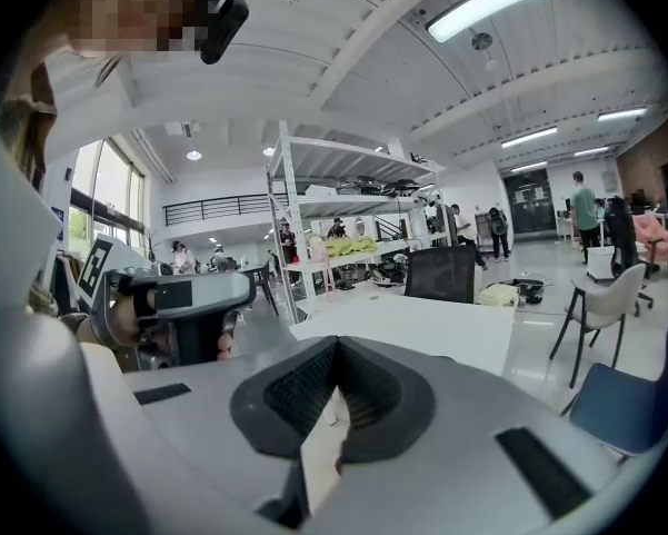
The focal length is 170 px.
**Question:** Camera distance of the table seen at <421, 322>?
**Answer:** The depth is 627 millimetres.

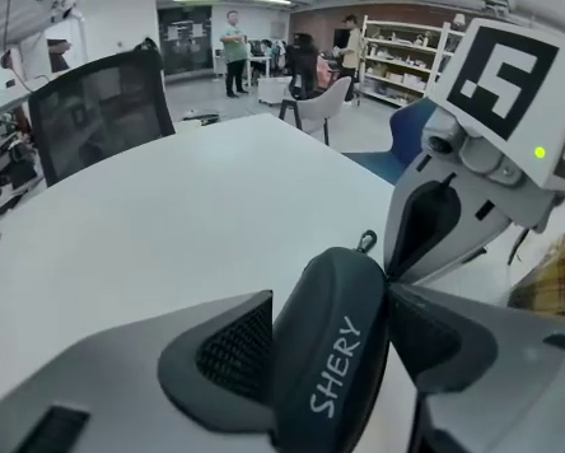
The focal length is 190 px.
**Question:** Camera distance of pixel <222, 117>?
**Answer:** The depth is 2624 millimetres.

